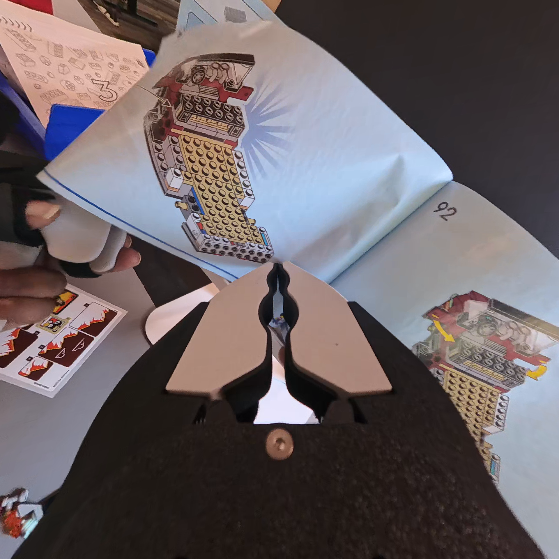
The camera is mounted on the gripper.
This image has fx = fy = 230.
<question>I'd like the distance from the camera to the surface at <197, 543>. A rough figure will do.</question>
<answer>0.04 m</answer>
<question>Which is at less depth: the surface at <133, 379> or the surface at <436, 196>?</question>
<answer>the surface at <133, 379></answer>
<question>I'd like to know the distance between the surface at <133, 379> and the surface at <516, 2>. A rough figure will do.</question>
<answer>0.20 m</answer>
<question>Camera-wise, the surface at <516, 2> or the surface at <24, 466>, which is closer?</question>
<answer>the surface at <516, 2></answer>
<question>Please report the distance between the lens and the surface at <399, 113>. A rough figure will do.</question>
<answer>0.11 m</answer>
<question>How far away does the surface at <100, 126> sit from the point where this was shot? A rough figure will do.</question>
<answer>0.11 m</answer>
